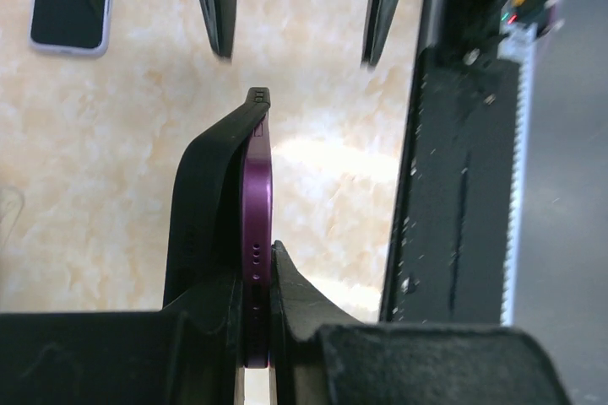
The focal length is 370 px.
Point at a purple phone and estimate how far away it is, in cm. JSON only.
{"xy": [256, 194], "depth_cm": 9.1}
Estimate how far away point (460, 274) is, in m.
0.38
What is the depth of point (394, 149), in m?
0.40
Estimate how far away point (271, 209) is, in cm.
9.2
